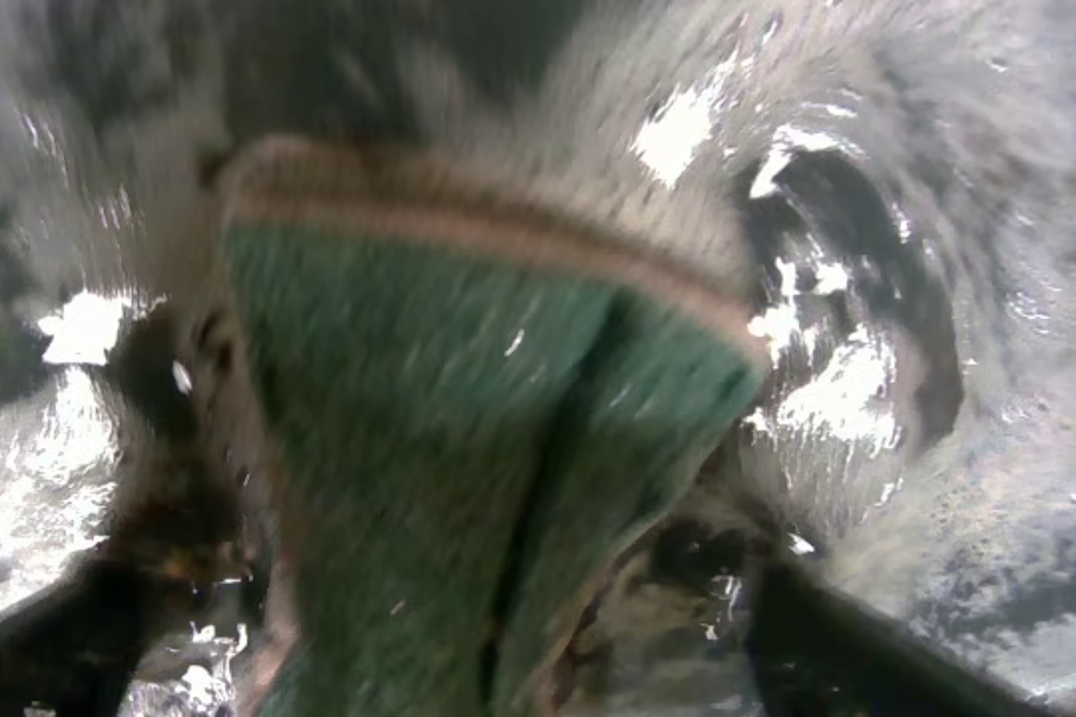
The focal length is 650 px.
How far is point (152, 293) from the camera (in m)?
0.076
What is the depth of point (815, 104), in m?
0.070
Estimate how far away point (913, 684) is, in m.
0.062
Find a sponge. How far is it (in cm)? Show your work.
Location: (505, 377)
Edges: (262, 428), (728, 428)
Size in pixels = 728 - 262 = 466 px
Actual size ≈ 5.9 cm
Depth = focal length * actual size / size in pixels = 650 * 5.9 / 466 = 8.2 cm
